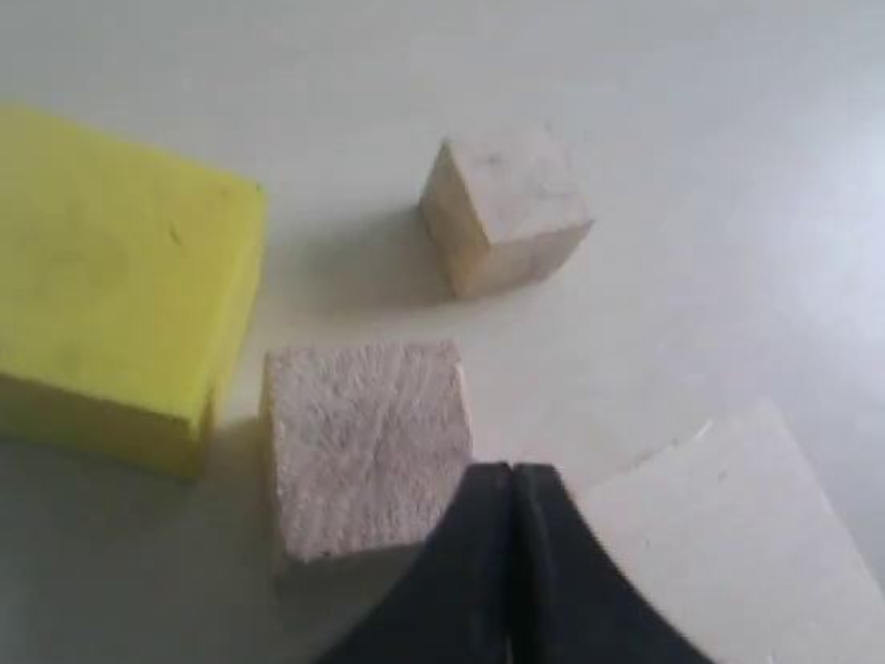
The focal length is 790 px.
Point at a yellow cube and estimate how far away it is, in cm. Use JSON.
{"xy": [133, 242], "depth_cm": 17.8}
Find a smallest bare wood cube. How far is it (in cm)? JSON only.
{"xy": [504, 210], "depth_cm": 24.1}
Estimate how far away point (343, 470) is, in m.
0.19
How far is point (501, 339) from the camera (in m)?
0.27
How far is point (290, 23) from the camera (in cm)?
28.6
